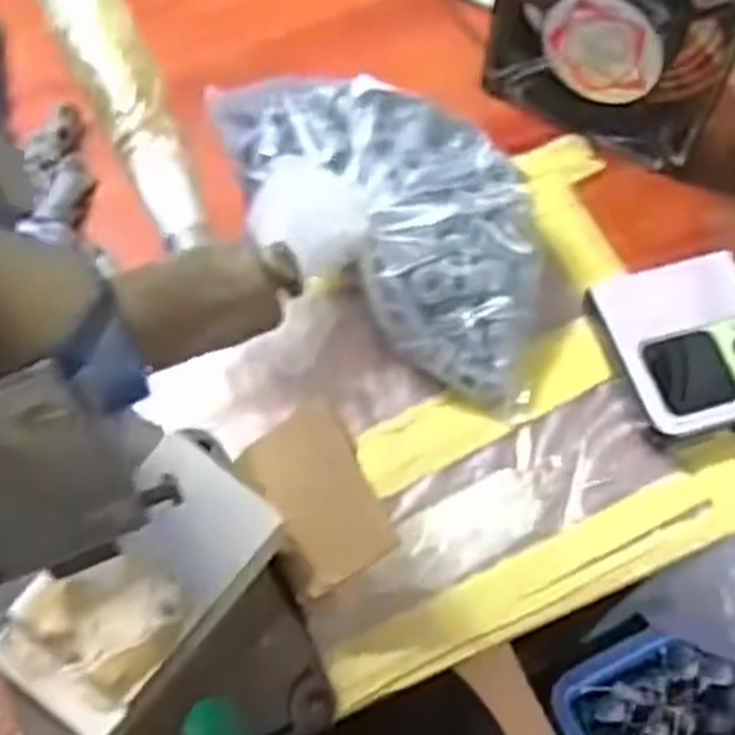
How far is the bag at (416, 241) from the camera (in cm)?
45.3
